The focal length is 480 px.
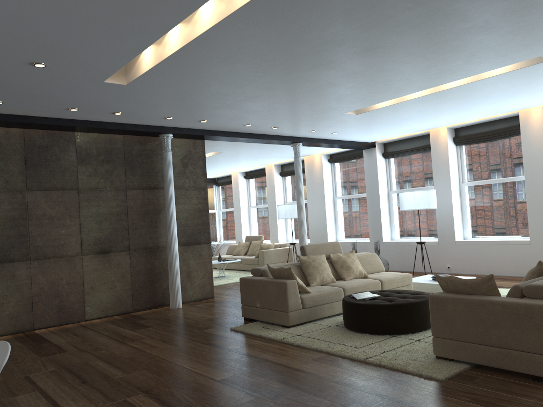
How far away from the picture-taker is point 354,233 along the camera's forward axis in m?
12.2

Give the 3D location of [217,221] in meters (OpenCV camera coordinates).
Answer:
(-1.95, 0.65, 17.14)

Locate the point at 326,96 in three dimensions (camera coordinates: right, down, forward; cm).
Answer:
(77, -148, 660)

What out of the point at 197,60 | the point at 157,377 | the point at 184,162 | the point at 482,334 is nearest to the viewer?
the point at 482,334

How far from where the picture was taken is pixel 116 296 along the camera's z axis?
756cm

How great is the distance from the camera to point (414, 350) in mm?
4494

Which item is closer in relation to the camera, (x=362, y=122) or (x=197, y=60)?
(x=197, y=60)

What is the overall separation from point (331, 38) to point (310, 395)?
3.13m

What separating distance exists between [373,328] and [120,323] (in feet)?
12.3

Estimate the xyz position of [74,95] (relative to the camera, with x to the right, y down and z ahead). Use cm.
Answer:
(-236, -130, 573)

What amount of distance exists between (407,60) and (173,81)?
2.64 m

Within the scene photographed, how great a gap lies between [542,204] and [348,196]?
485cm

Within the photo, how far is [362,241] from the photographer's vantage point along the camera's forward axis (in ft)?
38.1

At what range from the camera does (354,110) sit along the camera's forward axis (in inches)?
297

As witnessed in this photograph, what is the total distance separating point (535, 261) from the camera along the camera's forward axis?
847 centimetres

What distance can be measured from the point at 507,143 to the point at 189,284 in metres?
6.57

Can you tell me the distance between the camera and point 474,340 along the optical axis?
12.8 feet

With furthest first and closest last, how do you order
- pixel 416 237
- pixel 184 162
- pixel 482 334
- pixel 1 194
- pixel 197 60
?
pixel 416 237, pixel 184 162, pixel 1 194, pixel 197 60, pixel 482 334

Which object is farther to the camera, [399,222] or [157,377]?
[399,222]

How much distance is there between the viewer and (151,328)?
6.38 metres

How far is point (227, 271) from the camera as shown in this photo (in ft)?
43.3

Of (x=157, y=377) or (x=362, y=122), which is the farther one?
(x=362, y=122)

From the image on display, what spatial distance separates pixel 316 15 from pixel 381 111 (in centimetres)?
415
